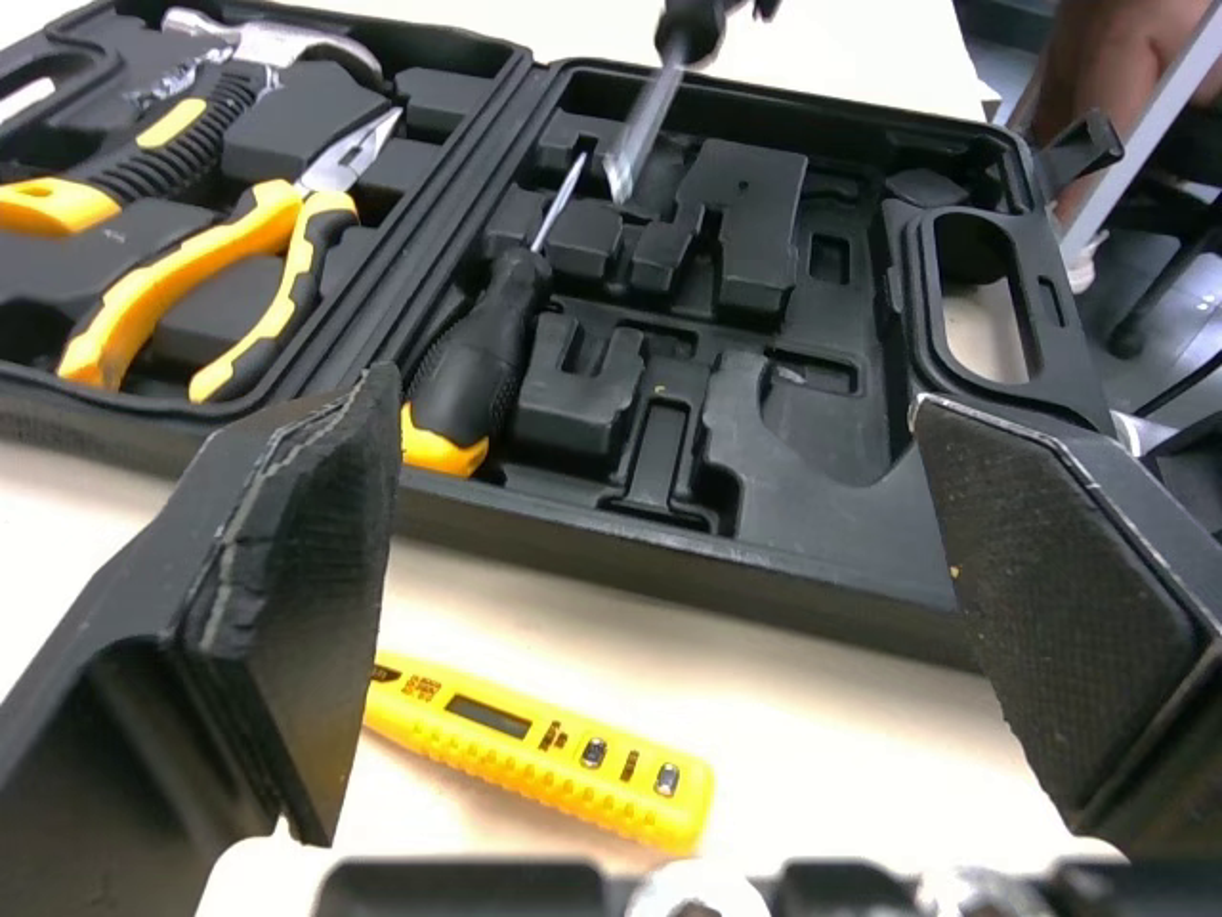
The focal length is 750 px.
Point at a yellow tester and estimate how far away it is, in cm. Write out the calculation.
Pixel: (535, 736)
Edges: (521, 796), (557, 705)
Size in pixels = √((557 − 521)² + (796 − 705)²) = 98 px
Actual size ≈ 1.9 cm
Distance from the camera = focal length × actual size ÷ size in pixels = 750 × 1.9 ÷ 98 = 14.5 cm
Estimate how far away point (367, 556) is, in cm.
8.3
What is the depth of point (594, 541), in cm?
16.4
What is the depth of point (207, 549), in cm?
5.9
